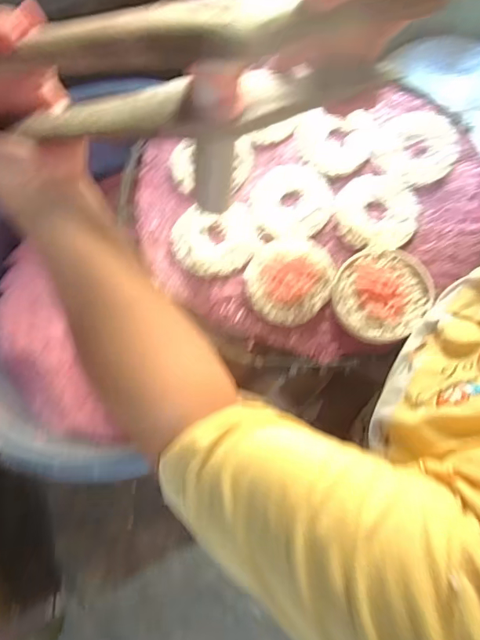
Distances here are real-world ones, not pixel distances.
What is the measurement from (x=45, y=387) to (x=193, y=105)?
35.9cm

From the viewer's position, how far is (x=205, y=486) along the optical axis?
22.9 cm

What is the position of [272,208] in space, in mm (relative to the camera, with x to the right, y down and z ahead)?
(32, -110, 450)

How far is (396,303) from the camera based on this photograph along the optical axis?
40.7 centimetres

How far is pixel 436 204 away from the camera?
17.57 inches

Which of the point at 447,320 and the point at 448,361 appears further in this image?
the point at 447,320

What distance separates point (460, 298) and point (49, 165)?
31.3 centimetres

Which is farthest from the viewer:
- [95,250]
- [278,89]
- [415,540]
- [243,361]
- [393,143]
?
[393,143]

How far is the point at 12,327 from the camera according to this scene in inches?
21.63

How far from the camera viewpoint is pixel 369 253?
427 millimetres

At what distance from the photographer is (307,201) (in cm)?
45.3

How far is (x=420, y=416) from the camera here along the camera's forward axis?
0.276m

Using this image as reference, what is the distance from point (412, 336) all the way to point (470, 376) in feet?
0.326

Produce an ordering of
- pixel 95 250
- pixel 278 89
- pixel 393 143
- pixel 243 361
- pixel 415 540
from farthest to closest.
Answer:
1. pixel 393 143
2. pixel 243 361
3. pixel 278 89
4. pixel 95 250
5. pixel 415 540

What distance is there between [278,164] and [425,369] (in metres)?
0.265

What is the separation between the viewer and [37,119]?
11.19 inches

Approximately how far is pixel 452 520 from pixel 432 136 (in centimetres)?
40.6

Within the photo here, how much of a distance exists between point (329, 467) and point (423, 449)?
0.077 metres

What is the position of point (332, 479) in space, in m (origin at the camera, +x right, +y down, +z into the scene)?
(0.042, 0.073, 0.208)

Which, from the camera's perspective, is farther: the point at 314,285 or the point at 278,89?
the point at 314,285

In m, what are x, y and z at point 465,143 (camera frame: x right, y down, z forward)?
(0.226, -0.177, 0.459)

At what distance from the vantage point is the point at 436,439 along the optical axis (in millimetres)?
252

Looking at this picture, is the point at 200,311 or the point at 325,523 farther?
the point at 200,311
